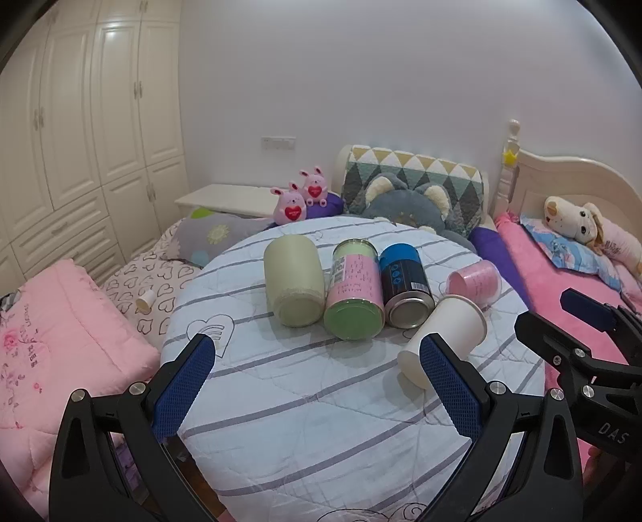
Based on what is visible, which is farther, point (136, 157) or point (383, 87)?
point (136, 157)

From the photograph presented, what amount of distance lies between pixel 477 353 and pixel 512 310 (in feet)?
0.437

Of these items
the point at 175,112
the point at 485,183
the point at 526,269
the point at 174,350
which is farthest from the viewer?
the point at 175,112

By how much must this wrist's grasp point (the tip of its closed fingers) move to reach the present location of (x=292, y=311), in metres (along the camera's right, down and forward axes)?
(-0.025, 0.018, 0.141)

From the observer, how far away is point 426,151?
1.054 m

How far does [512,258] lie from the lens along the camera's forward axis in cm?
70.7

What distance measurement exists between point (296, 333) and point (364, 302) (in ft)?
0.297

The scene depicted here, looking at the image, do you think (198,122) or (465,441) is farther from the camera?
(198,122)

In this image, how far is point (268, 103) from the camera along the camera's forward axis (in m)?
1.239

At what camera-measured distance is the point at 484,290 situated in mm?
284

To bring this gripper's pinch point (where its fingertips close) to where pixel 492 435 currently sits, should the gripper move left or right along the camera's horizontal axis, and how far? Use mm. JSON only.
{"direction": "right", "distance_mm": 49}

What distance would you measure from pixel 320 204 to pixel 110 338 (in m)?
0.897

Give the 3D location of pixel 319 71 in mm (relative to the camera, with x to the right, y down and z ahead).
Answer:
(21, -1028, 1030)

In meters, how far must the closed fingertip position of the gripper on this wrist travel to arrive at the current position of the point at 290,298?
0.134

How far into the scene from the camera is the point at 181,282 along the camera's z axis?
3.347 ft

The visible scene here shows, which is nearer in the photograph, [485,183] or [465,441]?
[465,441]

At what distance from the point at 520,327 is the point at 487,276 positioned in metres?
0.227

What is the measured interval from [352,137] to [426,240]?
939mm

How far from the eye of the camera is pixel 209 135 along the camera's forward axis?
1.510 metres

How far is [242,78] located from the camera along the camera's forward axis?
1190 millimetres

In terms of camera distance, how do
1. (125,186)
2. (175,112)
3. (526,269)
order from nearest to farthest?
(526,269) < (125,186) < (175,112)

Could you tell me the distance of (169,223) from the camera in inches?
69.27

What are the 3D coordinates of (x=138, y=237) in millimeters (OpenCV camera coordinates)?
(-1328, -203, 1506)

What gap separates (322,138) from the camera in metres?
1.247

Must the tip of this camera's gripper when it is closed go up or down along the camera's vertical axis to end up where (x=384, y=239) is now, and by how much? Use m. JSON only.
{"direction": "up", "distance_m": 0.082}

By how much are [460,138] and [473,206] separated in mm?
361

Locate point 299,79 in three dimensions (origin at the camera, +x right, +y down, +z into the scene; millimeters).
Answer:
(-90, -1023, 1095)
